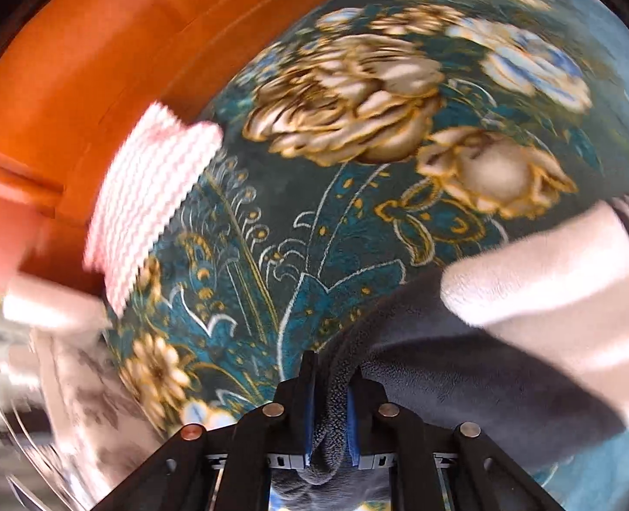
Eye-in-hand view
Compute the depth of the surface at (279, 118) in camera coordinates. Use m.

Approximately 0.220 metres.

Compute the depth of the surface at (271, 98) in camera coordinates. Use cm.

Approximately 23.7 centimetres.

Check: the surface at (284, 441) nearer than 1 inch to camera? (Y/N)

N.

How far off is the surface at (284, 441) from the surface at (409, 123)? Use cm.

Approximately 20.7 centimetres.

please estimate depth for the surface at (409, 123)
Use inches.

Approximately 6.9 inches.

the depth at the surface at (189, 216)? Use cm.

Approximately 21.1 centimetres.

